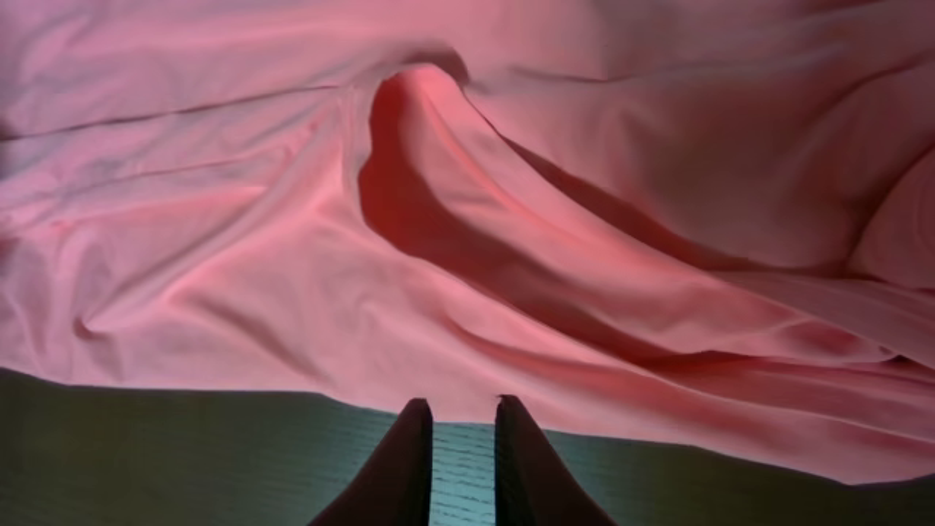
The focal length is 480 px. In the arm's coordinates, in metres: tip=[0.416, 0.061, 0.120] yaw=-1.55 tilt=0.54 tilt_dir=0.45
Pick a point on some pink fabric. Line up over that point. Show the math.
Pink fabric: pixel (566, 203)
Where the gripper would land: (530, 355)
Gap right in the image ≈ 0.016 m
Gap up in the image ≈ 0.067 m
Image right, in the arm's axes = (cos(yaw), sin(yaw)) = (cos(-1.55), sin(-1.55)) = (0.021, -1.000)
Image up, in the arm's axes = (-sin(yaw), cos(yaw)) = (1.000, 0.021)
Move = gap right * image right + gap up * image up = 0.016 * (0.021, -1.000) + 0.067 * (1.000, 0.021) = (0.067, -0.015) m
Target = tip + move = (0.416, 0.061) + (0.067, -0.015) = (0.483, 0.046) m
Distance to move = sqrt(0.067^2 + (-0.015)^2) = 0.069 m
Already lined up (within 0.02 m)? 0.069 >= 0.02, so no
